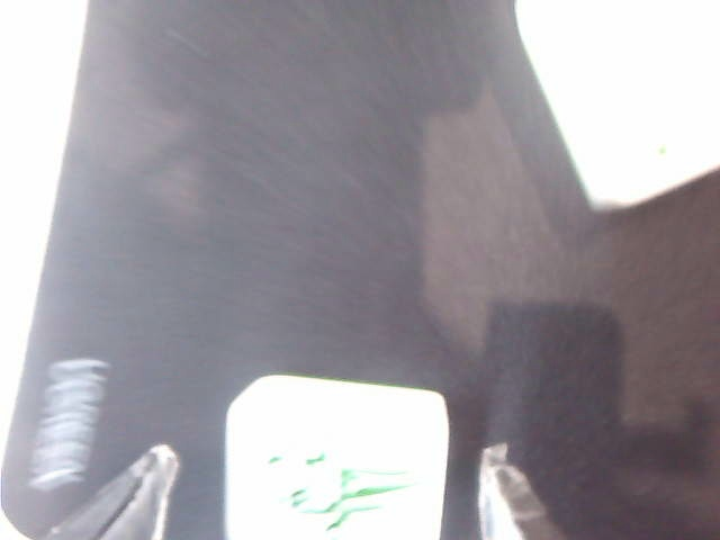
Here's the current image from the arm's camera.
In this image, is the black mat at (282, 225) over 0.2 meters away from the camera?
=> No.
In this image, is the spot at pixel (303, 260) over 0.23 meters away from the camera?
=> No.
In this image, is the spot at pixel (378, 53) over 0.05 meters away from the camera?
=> Yes.
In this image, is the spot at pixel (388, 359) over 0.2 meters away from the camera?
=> No.
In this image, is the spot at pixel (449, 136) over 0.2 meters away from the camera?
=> No.
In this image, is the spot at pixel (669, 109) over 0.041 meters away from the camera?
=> Yes.
